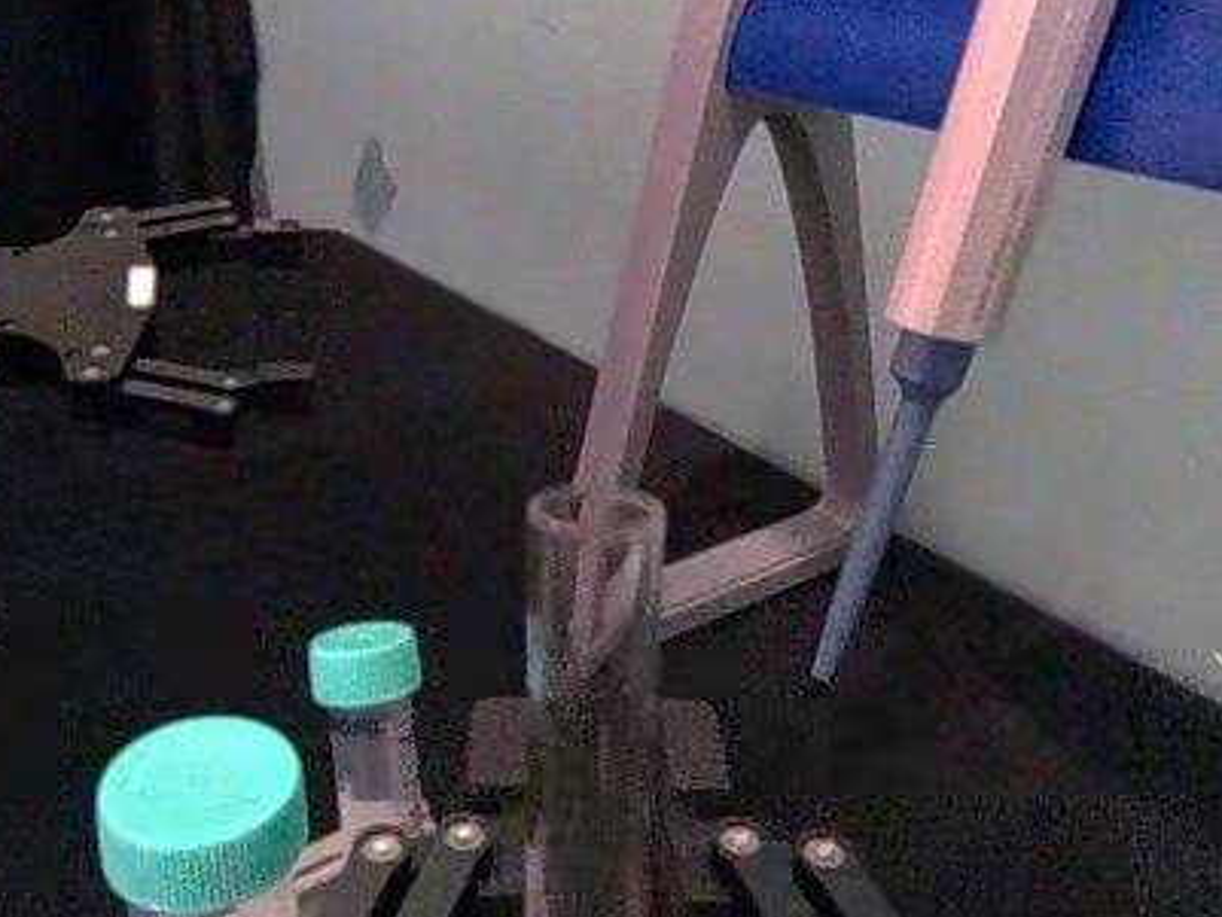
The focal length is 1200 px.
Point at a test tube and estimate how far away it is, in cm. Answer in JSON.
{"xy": [595, 540], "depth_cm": 14.2}
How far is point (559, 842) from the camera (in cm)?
14.5
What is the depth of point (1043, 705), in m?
0.409
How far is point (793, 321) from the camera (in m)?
0.550
